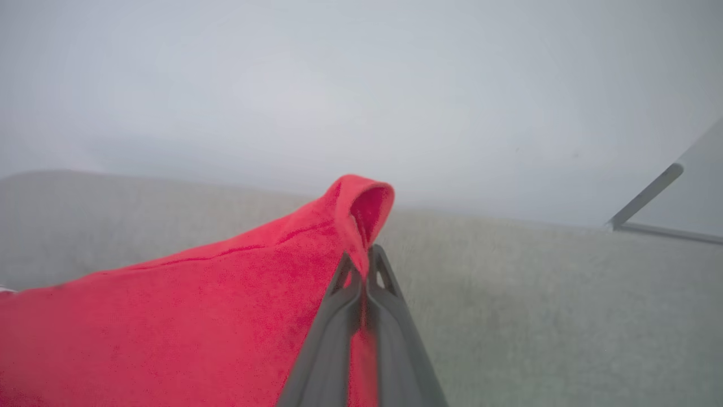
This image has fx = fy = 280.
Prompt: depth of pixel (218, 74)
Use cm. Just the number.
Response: 30.2

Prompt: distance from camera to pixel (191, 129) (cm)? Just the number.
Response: 38.5

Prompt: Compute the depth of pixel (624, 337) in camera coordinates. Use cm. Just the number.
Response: 18.6

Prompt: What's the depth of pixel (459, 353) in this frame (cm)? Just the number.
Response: 18.9

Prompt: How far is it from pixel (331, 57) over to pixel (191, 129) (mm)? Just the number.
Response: 243

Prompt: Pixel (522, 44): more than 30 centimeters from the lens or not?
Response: No.

